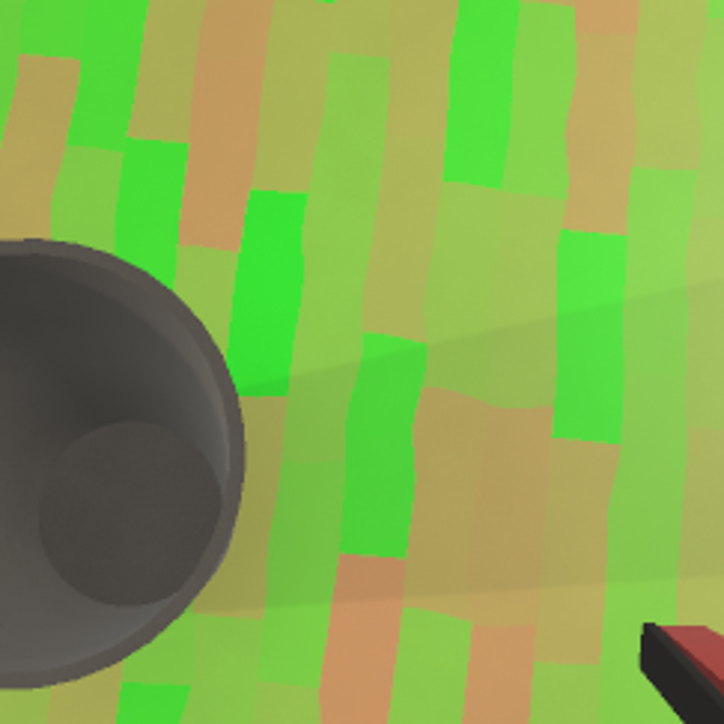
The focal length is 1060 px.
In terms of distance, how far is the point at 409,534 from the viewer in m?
0.296

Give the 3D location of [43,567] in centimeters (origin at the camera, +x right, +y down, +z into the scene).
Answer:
(-8.7, 5.6, 28.0)

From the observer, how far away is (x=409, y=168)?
32.2cm

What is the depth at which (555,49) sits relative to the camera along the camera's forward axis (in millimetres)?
332

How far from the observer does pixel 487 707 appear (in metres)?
0.285

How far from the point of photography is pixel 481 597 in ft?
0.960

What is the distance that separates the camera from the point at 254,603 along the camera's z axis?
0.953 ft

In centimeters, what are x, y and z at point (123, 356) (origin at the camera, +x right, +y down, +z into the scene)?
(-5.6, -0.1, 24.6)

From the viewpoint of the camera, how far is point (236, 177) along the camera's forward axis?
1.051ft

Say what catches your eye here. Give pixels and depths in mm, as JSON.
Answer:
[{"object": "cup", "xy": [19, 463], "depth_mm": 275}]

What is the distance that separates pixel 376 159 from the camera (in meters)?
0.323
